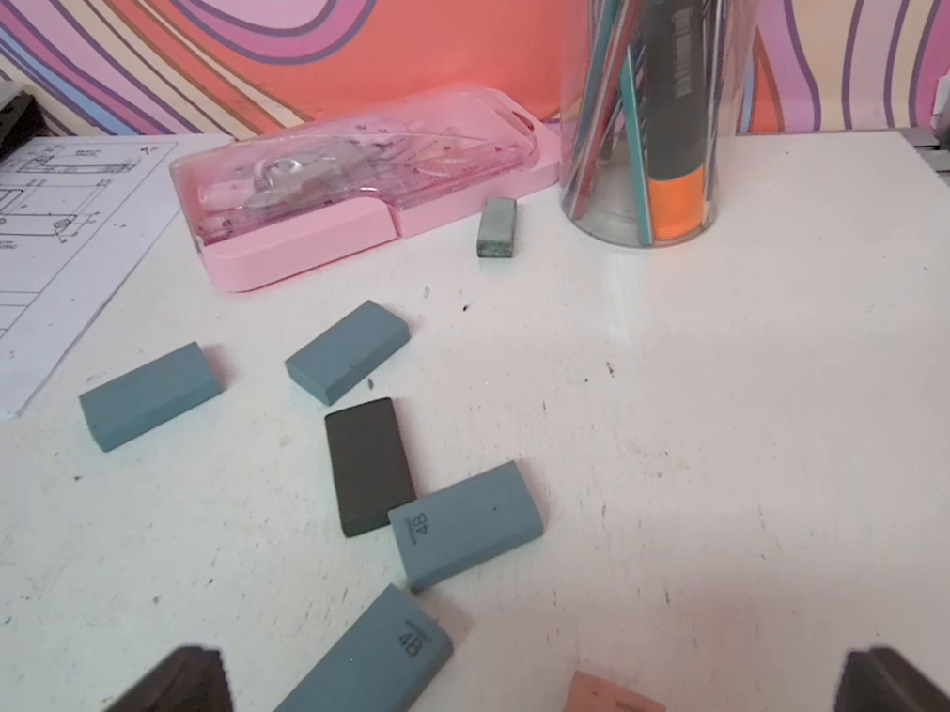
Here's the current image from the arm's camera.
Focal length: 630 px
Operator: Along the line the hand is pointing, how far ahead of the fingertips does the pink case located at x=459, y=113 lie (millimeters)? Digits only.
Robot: 335
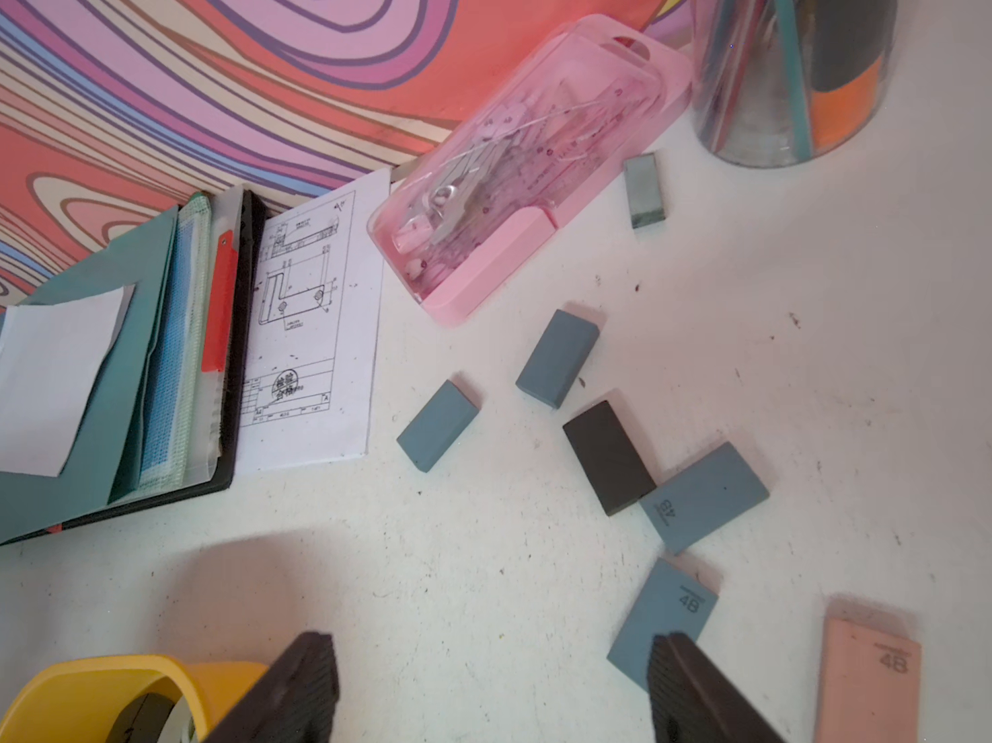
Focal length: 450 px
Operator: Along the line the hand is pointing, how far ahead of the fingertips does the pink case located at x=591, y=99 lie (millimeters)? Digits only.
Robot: 261
